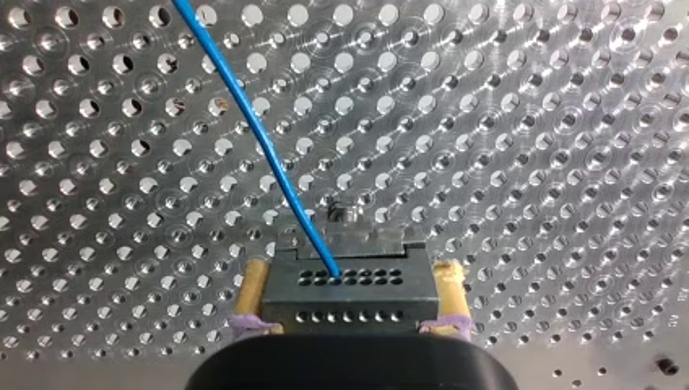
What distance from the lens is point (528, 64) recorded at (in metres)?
0.23

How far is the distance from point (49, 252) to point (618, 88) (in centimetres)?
30.4

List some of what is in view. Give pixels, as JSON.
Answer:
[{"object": "black connector", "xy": [348, 306]}, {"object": "blue cable", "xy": [251, 122]}]

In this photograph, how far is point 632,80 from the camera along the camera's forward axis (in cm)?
23.4

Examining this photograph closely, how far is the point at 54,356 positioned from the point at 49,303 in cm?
4.0

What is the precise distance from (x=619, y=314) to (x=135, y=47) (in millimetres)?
305

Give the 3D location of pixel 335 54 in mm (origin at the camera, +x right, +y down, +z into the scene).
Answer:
(-5, -70, 223)

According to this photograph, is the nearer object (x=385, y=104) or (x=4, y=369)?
(x=385, y=104)

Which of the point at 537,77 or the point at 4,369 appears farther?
the point at 4,369

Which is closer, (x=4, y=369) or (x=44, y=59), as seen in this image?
(x=44, y=59)

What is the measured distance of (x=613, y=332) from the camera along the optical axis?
307 mm

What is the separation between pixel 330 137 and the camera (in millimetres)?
241

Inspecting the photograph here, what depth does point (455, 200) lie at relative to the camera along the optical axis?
0.26 metres

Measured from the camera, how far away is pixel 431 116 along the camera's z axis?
9.36 inches

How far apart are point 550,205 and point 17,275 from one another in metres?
0.29

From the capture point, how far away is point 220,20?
214 mm

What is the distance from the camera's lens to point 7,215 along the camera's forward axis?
0.829ft

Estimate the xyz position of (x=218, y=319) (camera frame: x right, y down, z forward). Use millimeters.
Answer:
(-75, 65, 289)
